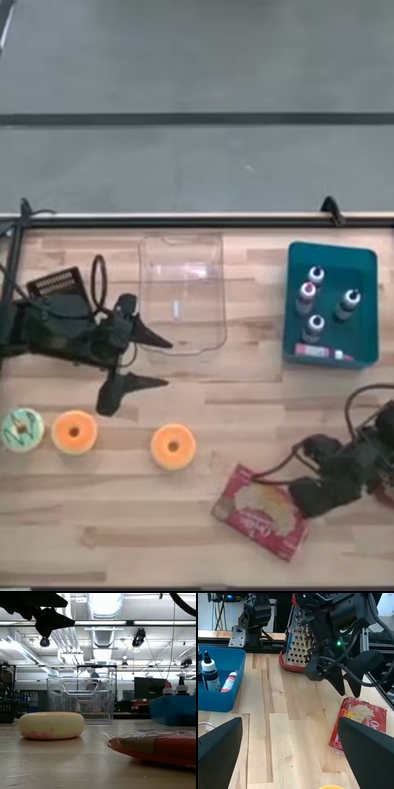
<question>Next target the metal grater seen at 296,644: what gripper-frame move gets the fingertips there?
(A) 4.7 cm right, then 1.2 cm up, then 41.5 cm forward
(B) 4.7 cm left, then 1.2 cm up, then 41.5 cm forward</question>
<answer>(A)</answer>
<question>How far do the arm's fingertips sit from the packet seen at 366,714?
(A) 35.1 cm
(B) 50.5 cm
(C) 24.4 cm
(D) 16.9 cm</question>
<answer>(A)</answer>
